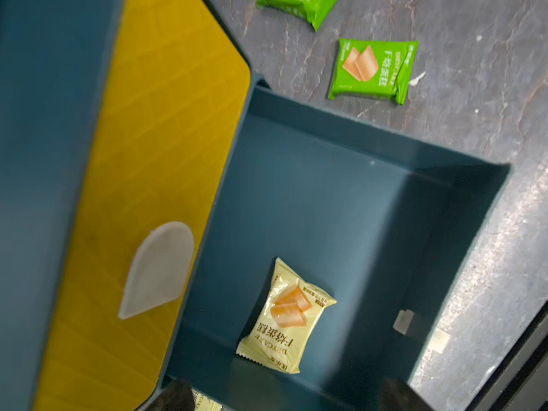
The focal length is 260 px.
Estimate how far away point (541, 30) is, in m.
0.219
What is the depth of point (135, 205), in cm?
9.7
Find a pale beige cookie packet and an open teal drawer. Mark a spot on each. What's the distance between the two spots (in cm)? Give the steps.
Pale beige cookie packet: pixel (285, 318), depth ≈ 20.0 cm
Open teal drawer: pixel (360, 205), depth ≈ 20.6 cm
Difference in the image plane ≈ 10.0 cm
Depth difference = 20.6 - 20.0 = 0.6 cm
Distance = sqrt(difference in the image plane^2 + depth difference^2) = sqrt(10.0^2 + 0.6^2) = 10.0 cm
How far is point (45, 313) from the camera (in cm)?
8.5
